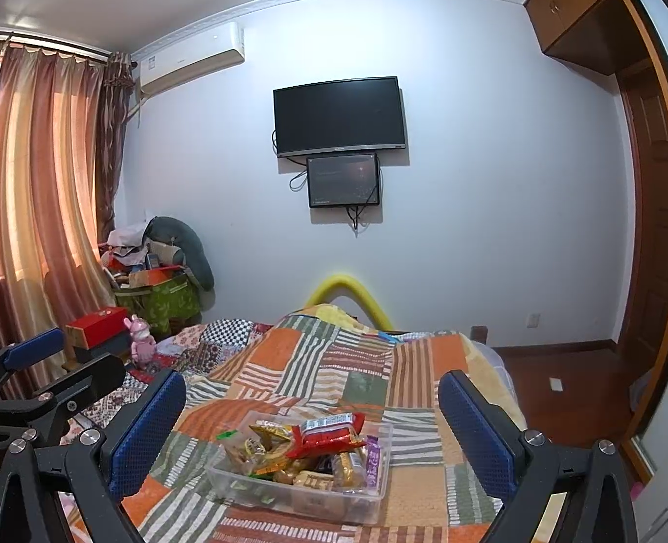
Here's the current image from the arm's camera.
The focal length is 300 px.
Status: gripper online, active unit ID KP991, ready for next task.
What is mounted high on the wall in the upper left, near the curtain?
A white air conditioner
Checking: how far is the dark tv at (x=338, y=114) from my camera right now in m?
1.54 meters
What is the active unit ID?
KP991
distance the surface at (x=492, y=236) and the dark tv at (x=338, y=114)
Measure in m.
1.12 meters
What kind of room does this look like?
It looks like a bedroom with a bed in the foreground.
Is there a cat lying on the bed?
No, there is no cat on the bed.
Give me the range from the camera to the surface at (x=202, y=491). Measure in m.
0.35 meters
